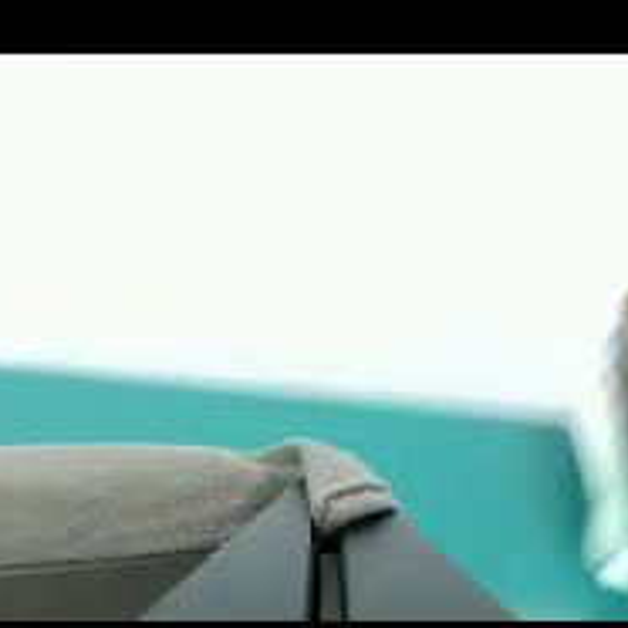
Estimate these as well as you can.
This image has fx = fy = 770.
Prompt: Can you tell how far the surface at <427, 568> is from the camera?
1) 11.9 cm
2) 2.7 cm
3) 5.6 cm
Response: 1

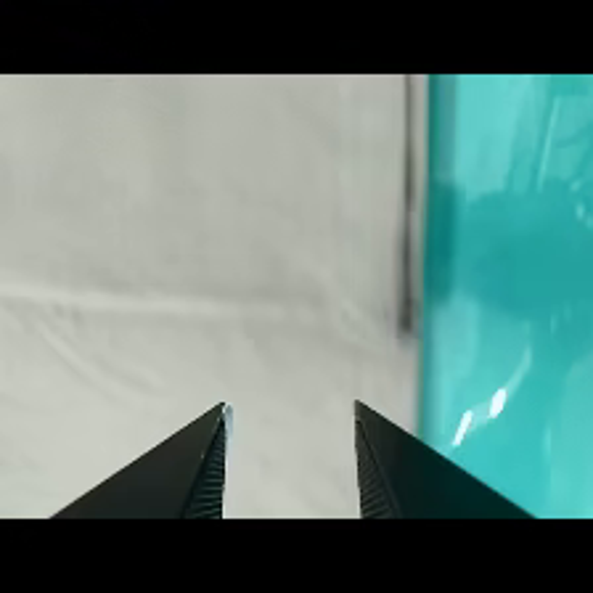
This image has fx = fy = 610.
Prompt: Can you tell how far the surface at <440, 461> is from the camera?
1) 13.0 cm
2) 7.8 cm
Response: 1

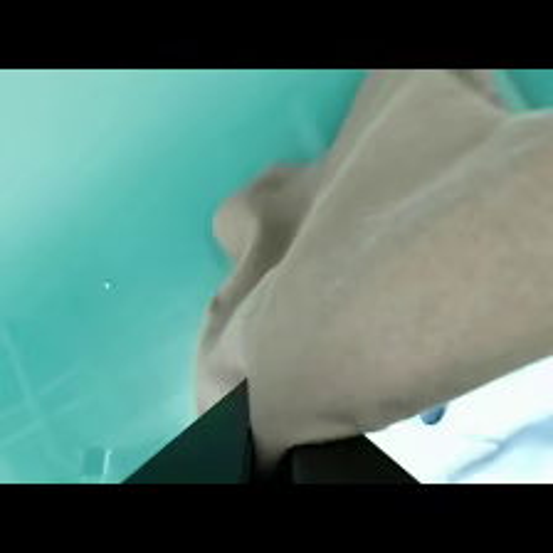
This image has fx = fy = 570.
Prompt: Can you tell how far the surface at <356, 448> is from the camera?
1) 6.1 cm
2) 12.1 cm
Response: 2

